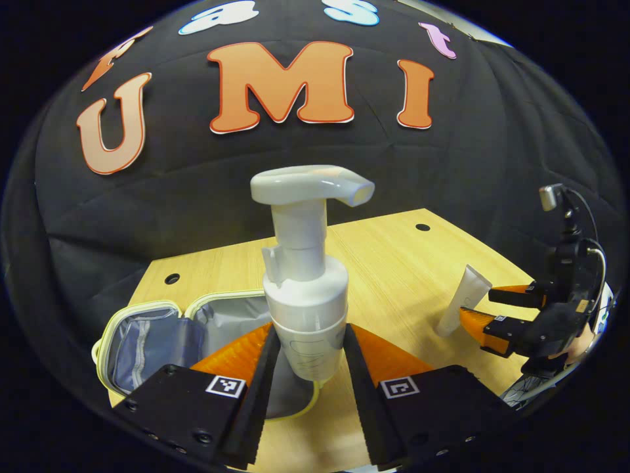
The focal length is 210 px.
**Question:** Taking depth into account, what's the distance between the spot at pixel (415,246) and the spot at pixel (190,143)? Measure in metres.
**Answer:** ~0.710 m

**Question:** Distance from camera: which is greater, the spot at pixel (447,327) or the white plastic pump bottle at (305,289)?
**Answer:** the spot at pixel (447,327)

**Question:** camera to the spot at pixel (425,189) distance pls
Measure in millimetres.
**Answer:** ~734 mm

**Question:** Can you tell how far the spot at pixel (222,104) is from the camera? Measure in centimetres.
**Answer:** ~37.3 cm

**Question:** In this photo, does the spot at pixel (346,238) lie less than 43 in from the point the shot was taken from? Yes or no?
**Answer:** yes

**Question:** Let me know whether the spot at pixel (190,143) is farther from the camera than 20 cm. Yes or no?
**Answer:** yes

